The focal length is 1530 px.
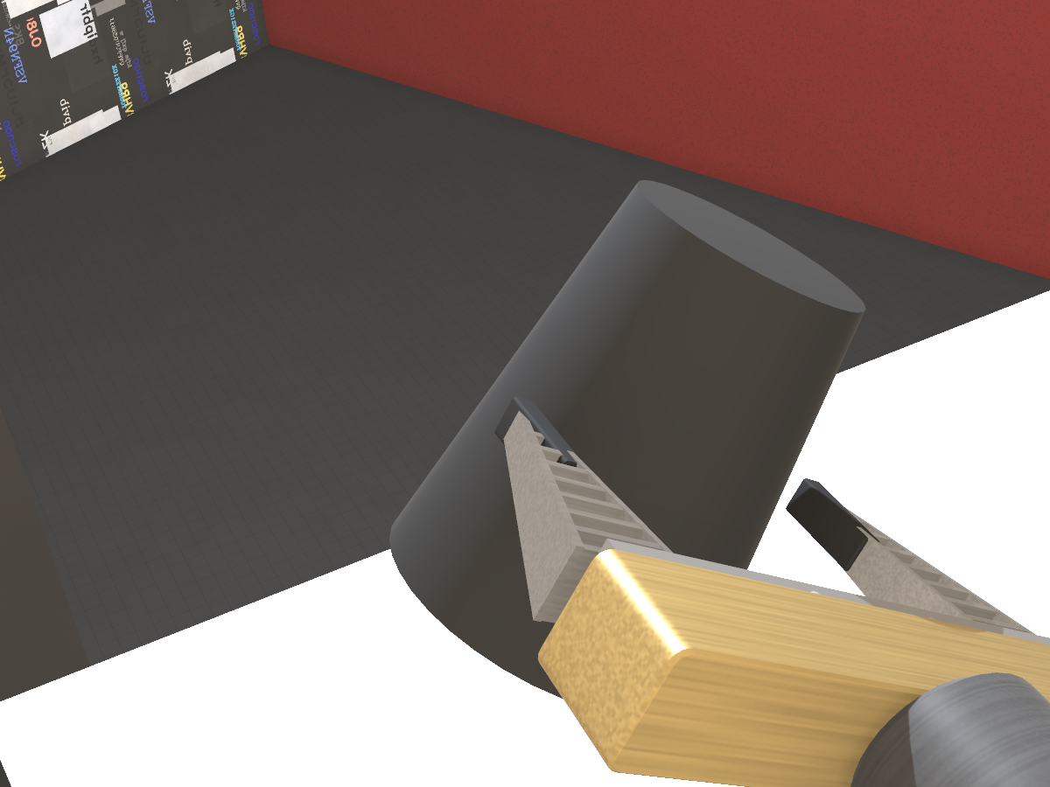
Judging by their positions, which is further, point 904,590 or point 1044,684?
point 904,590

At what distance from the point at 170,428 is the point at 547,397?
197.1 cm

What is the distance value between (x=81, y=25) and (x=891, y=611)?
9.466ft

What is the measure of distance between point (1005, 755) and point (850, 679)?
0.027 m

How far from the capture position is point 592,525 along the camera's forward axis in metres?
0.281

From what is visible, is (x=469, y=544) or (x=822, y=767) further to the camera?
(x=469, y=544)

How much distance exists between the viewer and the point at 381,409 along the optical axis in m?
2.239

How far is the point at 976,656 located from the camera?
11.66 inches

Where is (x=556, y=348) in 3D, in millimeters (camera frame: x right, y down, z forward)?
(7, -10, 341)

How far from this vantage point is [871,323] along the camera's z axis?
2329 millimetres

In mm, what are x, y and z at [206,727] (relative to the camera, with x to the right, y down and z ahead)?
(-140, 147, 673)

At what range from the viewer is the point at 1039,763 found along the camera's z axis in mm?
248

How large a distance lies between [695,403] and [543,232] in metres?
2.301

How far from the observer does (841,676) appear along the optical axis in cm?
25.5

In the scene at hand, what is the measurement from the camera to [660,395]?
32.6cm

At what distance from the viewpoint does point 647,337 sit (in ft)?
1.072

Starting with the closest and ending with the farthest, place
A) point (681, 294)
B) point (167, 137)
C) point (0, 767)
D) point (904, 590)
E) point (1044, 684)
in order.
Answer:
1. point (1044, 684)
2. point (681, 294)
3. point (904, 590)
4. point (0, 767)
5. point (167, 137)
